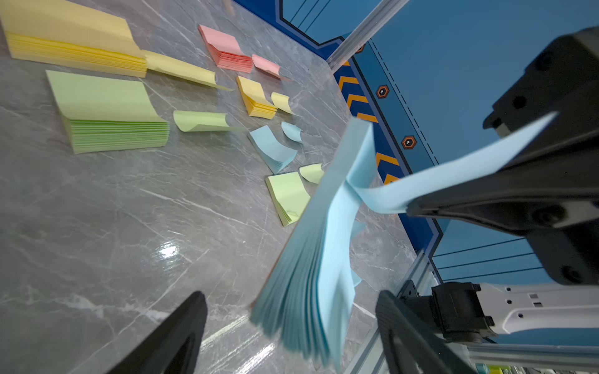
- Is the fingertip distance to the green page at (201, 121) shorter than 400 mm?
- yes
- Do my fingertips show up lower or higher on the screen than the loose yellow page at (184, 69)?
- lower
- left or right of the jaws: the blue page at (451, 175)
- right
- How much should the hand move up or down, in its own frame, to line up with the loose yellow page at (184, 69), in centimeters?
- up by 8.9 cm
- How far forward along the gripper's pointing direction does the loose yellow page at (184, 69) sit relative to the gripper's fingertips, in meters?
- 0.271 m
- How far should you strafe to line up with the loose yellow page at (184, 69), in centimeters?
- left by 15.2 cm
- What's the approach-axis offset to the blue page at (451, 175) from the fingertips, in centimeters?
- 1.9 cm
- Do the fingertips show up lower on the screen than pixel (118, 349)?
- no
